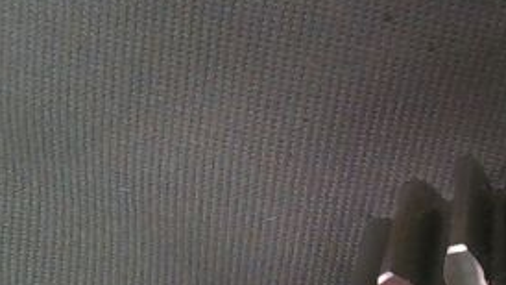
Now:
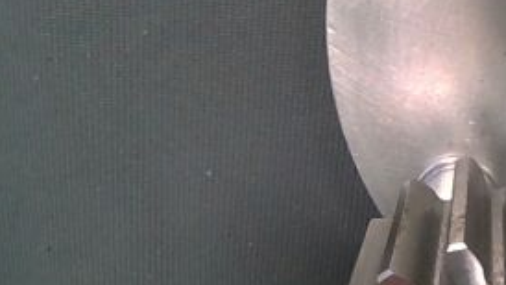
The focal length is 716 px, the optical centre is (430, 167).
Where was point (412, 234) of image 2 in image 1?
on the gripper
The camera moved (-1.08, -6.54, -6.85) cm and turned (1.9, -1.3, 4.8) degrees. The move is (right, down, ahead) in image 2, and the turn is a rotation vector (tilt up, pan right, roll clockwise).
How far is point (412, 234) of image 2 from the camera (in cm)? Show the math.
Match in image 1: it moves with the camera, so can't triangulate
Depth ≈ 8.8 cm
